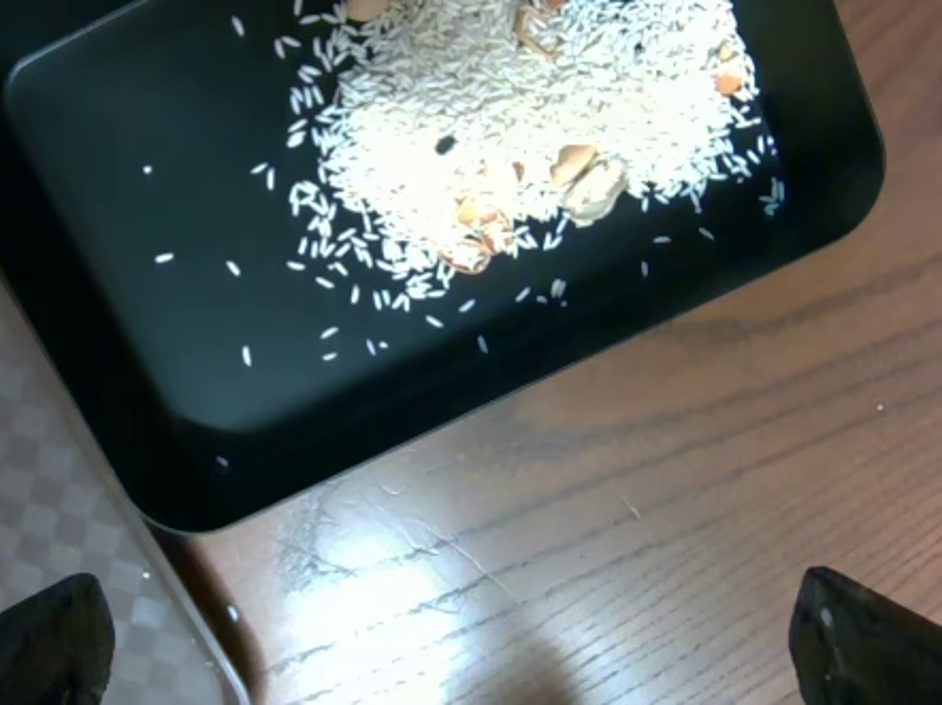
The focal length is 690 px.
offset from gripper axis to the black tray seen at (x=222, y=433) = 8 centimeters left; 6 centimeters down
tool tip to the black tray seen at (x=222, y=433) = 19 centimeters
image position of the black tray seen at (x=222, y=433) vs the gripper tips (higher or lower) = higher
